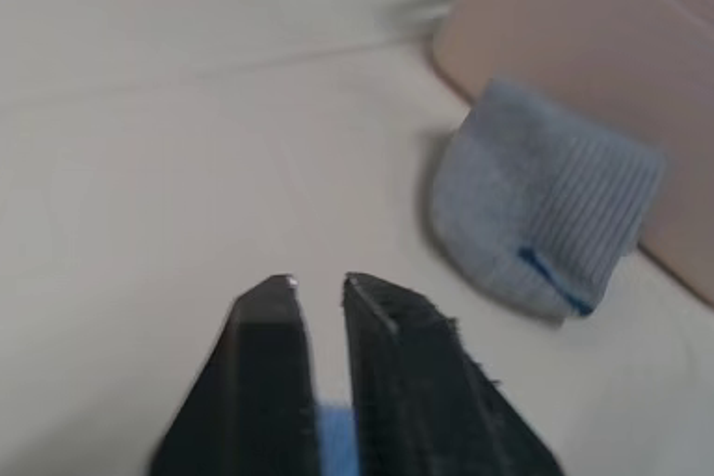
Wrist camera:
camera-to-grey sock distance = 30.5 centimetres
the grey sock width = 8.1 centimetres
